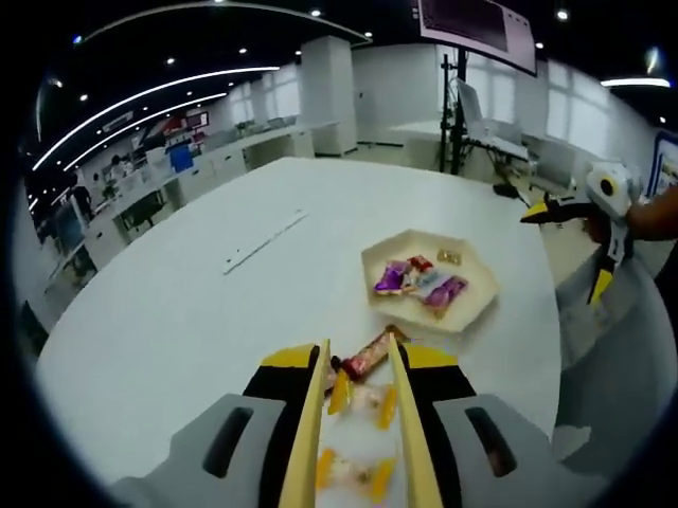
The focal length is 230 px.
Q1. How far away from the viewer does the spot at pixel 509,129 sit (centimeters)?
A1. Close to 299.2 cm.

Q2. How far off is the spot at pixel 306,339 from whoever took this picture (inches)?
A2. About 10.7 in.

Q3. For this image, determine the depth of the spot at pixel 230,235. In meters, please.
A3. Estimated at 0.501 m.

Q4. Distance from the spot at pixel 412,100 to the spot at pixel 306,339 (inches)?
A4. The distance is about 187.0 in.

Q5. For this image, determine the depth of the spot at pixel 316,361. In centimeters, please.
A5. The camera is 9.0 cm from the spot at pixel 316,361.

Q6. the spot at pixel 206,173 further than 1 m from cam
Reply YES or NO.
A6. YES

